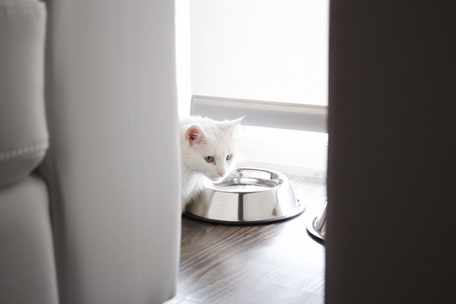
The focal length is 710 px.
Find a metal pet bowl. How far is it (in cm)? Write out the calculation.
Position in the image: (246, 199)
Opposite edges: (187, 206), (294, 194)
Apparent size = √((294 - 187)² + (206 - 194)²) = 108 px
True size ≈ 18.9 cm
Distance = focal length × true size / apparent size = 710 × 18.9 / 108 = 124.2 cm
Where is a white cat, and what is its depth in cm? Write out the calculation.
Position in the image: (205, 153)
Opposite edges: (183, 210), (215, 121)
Apparent size = √((215 - 183)² + (210 - 121)²) = 95 px
True size ≈ 17.5 cm
Distance = focal length × true size / apparent size = 710 × 17.5 / 95 = 130.8 cm
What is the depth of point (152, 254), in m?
0.928
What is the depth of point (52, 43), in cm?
82.5
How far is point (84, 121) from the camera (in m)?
0.844
